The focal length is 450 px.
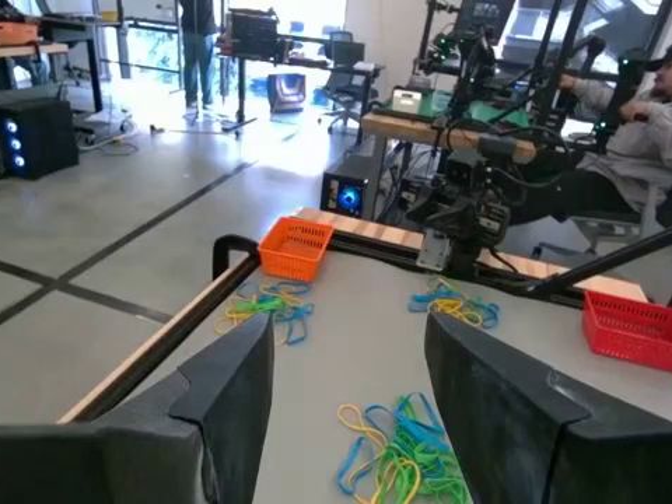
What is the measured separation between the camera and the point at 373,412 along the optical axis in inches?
22.66

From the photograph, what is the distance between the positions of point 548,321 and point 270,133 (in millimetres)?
4029

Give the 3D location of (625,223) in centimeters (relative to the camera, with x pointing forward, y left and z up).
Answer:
(203.6, -125.2, 12.5)

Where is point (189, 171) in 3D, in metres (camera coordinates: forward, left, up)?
(3.409, 1.122, 0.616)

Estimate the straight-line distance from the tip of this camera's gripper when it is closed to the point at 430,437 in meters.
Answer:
0.475

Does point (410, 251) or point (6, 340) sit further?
point (6, 340)

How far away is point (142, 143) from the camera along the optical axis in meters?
3.817

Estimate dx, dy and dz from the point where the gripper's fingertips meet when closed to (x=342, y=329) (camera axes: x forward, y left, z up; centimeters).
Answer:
(60.4, -0.6, -10.2)

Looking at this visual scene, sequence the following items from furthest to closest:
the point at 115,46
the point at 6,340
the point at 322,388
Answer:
the point at 115,46
the point at 6,340
the point at 322,388

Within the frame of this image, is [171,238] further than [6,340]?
Yes

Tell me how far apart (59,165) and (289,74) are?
2.519 m

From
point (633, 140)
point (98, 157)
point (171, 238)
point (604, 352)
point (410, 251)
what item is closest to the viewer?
point (604, 352)

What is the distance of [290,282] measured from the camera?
80.9cm

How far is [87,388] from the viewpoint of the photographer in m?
1.521

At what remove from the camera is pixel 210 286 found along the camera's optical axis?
73.8 centimetres

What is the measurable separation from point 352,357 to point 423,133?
48.72 inches

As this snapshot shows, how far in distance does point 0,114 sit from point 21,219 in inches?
30.40

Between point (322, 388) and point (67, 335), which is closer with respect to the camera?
point (322, 388)

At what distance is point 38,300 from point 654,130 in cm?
266.1

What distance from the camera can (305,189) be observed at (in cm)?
332.3

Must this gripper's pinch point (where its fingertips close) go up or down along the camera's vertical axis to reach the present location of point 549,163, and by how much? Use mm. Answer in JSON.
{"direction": "up", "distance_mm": 414}

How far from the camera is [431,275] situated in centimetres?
89.2

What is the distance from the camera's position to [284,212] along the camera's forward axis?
117.05 inches

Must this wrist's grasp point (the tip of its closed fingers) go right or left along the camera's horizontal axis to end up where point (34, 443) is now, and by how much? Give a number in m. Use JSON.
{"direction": "left", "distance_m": 0.027}

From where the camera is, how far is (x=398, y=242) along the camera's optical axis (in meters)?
0.985

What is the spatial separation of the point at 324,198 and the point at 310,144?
1.893 m

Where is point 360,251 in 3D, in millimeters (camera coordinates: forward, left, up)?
(935, -49, 1)
